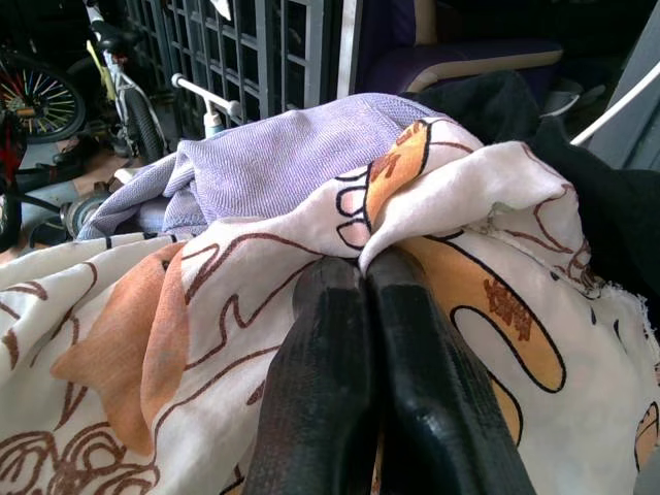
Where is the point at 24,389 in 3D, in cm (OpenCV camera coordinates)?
(-7.0, 3.4, 9.6)

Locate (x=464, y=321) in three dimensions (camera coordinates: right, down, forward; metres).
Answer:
(0.032, 0.019, 0.099)

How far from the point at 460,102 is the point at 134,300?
143 mm

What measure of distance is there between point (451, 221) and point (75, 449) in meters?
0.099

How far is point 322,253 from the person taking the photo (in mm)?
97

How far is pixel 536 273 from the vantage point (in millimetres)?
105

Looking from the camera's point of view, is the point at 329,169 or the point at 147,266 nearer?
the point at 147,266

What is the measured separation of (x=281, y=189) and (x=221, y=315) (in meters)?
0.054

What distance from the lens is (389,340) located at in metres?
0.066

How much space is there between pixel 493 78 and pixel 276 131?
96 millimetres

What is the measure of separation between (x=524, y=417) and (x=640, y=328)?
63mm

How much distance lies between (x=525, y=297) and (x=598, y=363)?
28 mm

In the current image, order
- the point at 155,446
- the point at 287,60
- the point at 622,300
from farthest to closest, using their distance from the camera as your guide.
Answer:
the point at 287,60 → the point at 622,300 → the point at 155,446

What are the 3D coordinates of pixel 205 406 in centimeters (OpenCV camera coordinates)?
(-2.6, 3.5, 8.8)

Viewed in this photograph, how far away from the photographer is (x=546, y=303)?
0.104 meters

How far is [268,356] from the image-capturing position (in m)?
0.094

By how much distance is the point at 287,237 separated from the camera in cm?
9.6

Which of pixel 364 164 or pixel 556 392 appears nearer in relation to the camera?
pixel 556 392

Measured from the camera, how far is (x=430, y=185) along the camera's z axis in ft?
0.309

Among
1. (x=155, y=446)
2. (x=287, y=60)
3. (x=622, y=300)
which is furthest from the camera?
(x=287, y=60)

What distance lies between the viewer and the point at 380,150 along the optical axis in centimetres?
14.0

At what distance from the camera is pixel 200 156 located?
0.158 meters
